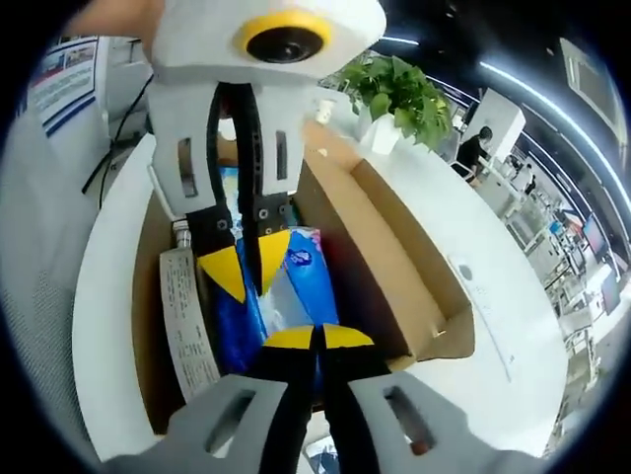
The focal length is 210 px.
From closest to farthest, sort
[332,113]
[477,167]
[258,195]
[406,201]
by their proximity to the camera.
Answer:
[258,195] → [406,201] → [332,113] → [477,167]

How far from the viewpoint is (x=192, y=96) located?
62 mm

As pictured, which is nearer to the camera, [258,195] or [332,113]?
[258,195]

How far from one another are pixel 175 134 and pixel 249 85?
41mm

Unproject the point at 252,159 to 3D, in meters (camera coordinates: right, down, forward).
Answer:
(-0.032, -0.037, 0.096)

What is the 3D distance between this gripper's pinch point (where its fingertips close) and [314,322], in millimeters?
15

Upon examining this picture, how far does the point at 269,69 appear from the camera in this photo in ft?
0.202

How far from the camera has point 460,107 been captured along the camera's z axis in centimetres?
369.4

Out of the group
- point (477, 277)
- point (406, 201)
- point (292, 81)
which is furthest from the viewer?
point (406, 201)

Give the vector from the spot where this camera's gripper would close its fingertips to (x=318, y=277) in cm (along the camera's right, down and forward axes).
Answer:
(-0.9, -2.4, 1.7)

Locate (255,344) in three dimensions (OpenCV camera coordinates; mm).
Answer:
(-39, 71, 116)

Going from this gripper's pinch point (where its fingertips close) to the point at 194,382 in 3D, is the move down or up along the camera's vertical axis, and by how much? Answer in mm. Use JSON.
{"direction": "down", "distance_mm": 29}

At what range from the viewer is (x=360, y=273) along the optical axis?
0.483 ft

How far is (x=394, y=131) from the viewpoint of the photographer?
529mm

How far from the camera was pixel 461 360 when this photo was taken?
19.1 centimetres

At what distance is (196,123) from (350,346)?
0.118 metres

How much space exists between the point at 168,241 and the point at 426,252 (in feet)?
0.998

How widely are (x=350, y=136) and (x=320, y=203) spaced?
503 millimetres

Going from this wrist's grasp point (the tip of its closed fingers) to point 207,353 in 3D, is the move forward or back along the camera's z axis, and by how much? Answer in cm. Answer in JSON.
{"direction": "back", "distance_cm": 3.2}

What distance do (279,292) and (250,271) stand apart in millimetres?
24

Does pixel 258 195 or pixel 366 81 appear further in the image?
pixel 366 81

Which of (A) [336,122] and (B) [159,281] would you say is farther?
(A) [336,122]

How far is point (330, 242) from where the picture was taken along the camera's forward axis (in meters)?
0.177

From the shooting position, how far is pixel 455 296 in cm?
20.9

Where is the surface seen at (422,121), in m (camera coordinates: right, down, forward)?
(0.274, -0.288, 0.429)

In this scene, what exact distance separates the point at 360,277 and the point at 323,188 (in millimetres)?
91

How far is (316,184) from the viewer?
19.6cm
